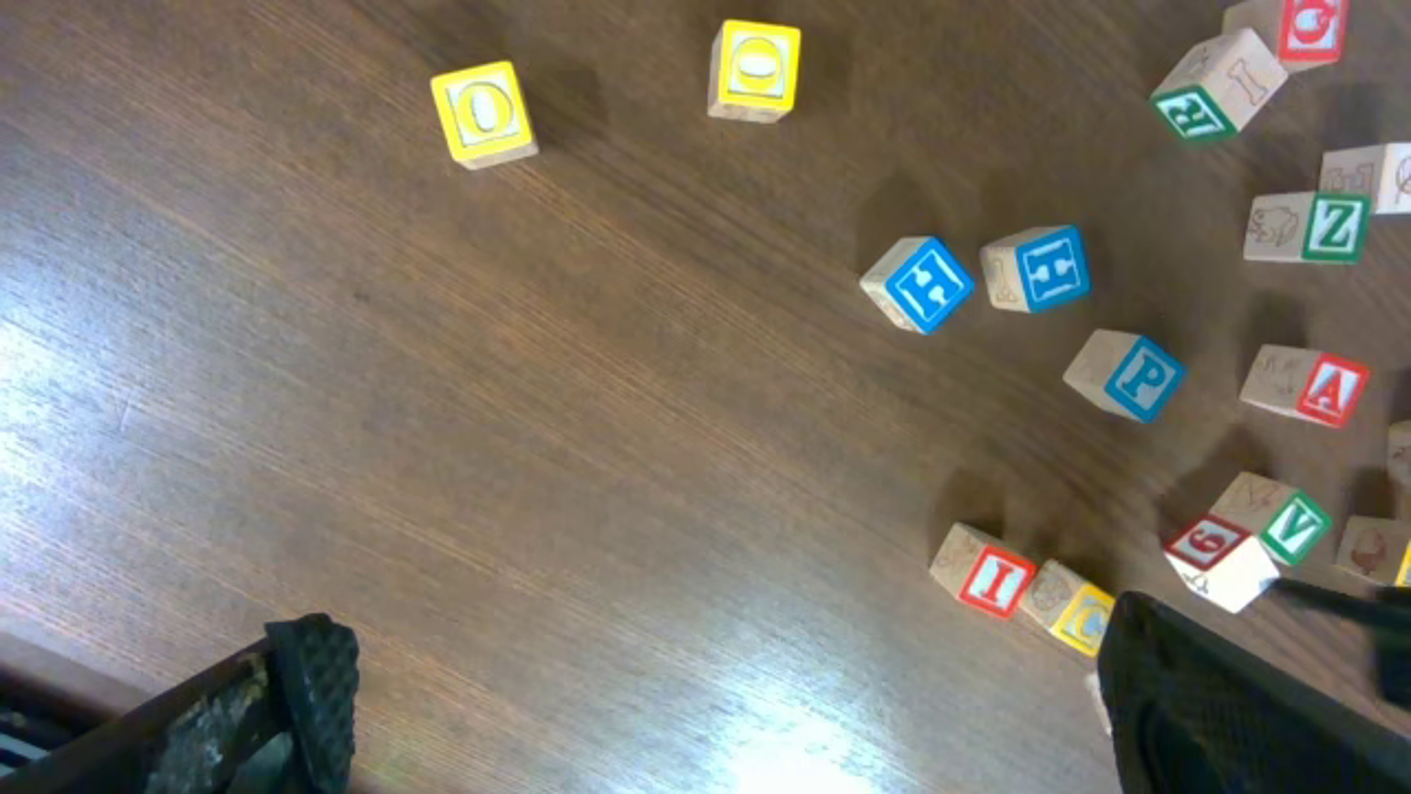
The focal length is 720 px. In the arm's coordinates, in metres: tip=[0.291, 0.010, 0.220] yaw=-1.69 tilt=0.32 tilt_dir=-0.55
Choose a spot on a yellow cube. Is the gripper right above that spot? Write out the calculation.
Yellow cube: at (477, 95)
Where the gripper would land: (633, 387)
Offset right in the picture: about -0.058 m
Offset up in the picture: about 0.114 m
Picture right, in the arm's axes = (cos(yaw), sin(yaw)) = (cos(-1.69), sin(-1.69)) = (-0.119, -0.993)
Picture up, in the arm's axes = (-sin(yaw), cos(yaw)) = (0.993, -0.119)
Move = offset right * picture right + offset up * picture up = -0.058 * (-0.119, -0.993) + 0.114 * (0.993, -0.119) = (0.120, 0.044) m
Target = tip + move = (0.291, 0.010) + (0.120, 0.044) = (0.411, 0.054) m
Distance to move = sqrt(0.120^2 + 0.044^2) = 0.128 m
Lined up (within 0.02 m)? 0.128 >= 0.02, so no
